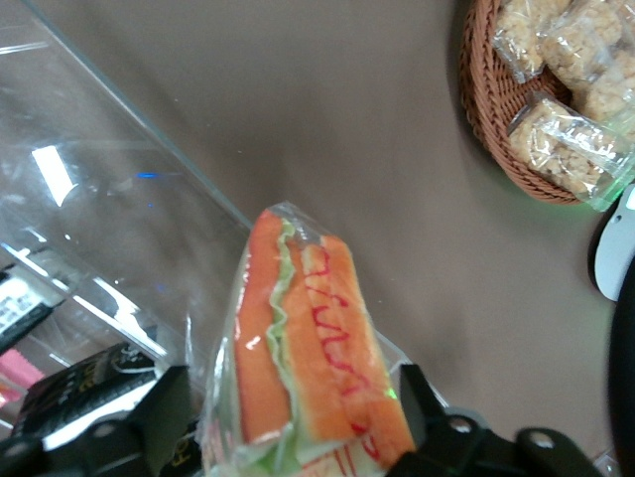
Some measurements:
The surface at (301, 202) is 0 cm above the work surface.
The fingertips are 20 cm off the work surface.
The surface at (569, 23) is 7 cm above the work surface.
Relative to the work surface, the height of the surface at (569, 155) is 6 cm.
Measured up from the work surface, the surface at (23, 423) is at 13 cm.
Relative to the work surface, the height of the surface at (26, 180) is 0 cm.
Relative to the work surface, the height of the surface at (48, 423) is 14 cm.
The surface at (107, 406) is 15 cm above the work surface.
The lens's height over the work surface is 33 cm.
